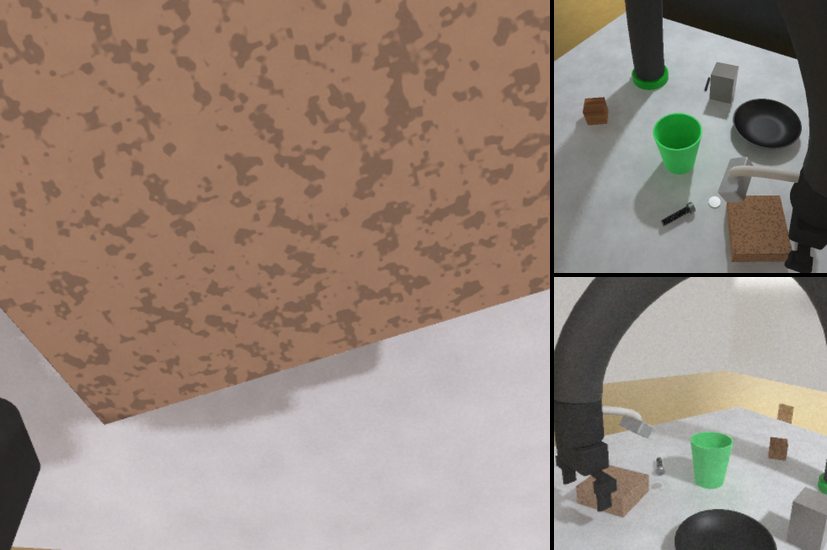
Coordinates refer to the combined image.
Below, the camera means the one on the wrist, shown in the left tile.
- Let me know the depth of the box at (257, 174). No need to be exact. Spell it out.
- nine centimetres
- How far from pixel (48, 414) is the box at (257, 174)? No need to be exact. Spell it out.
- eleven centimetres
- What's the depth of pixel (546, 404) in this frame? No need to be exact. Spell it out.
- seventeen centimetres
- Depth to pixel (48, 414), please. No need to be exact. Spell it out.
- seventeen centimetres
